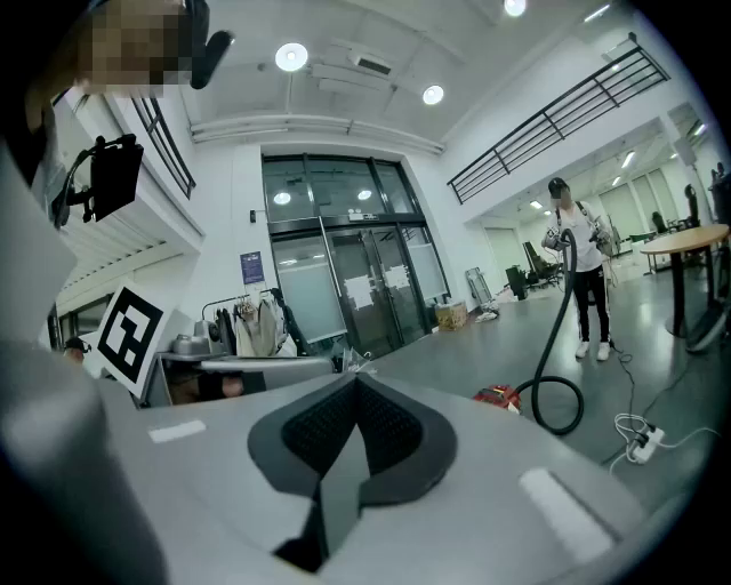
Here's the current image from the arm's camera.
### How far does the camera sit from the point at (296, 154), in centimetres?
326.4

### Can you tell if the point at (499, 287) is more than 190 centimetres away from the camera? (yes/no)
Yes

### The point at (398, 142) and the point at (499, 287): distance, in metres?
5.257

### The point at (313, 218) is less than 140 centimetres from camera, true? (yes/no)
No

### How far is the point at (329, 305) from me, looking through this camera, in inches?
117.8

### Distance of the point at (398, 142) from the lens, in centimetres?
393.2

